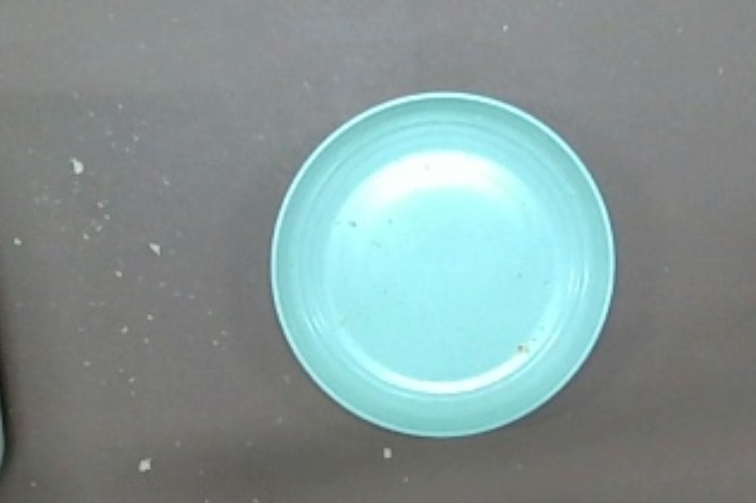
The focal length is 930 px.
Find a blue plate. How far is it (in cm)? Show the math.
Location: (444, 263)
Edges: (273, 264), (614, 264)
Apparent size = 614 - 273 = 341 px
Physical size ≈ 19.7 cm
Depth = focal length · physical size / apparent size = 930 · 19.7 / 341 = 53.7 cm
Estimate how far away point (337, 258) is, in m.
0.55
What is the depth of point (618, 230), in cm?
55.4
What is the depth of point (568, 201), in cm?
53.3
